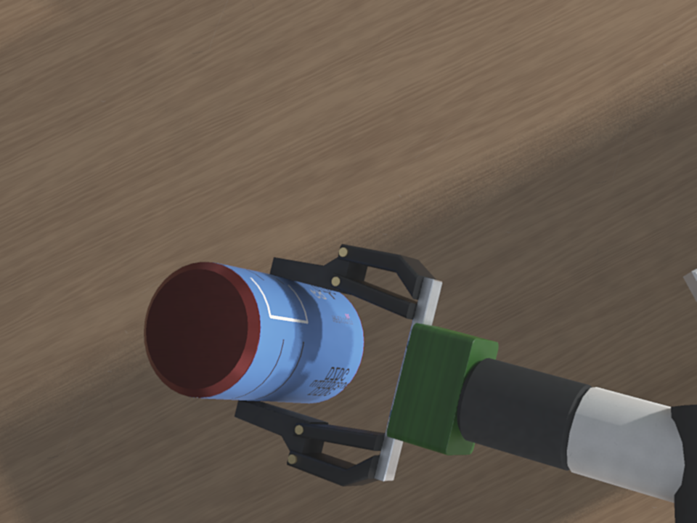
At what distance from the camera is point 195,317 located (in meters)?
0.690

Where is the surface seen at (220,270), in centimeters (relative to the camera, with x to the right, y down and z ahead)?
(-6.2, 0.4, 68.8)

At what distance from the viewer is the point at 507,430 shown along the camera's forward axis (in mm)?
658

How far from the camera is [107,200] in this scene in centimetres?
178.6

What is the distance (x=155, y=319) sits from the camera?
700mm

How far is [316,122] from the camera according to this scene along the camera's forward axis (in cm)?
180.4

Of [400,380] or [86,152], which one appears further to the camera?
[86,152]

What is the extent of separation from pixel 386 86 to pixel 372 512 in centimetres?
53.2

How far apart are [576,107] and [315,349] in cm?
114.8

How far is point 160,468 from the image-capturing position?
1.734m

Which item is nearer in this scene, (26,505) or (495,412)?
(495,412)

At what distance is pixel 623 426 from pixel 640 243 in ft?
3.868

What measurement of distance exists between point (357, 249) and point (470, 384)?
3.63 inches

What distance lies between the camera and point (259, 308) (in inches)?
26.83

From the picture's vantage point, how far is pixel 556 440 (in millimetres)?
646

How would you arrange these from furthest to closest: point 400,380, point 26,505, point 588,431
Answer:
point 26,505, point 400,380, point 588,431

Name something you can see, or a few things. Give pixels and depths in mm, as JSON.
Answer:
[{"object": "can", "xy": [250, 336], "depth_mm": 676}]

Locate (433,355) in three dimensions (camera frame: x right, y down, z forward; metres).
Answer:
(0.040, 0.045, 0.680)
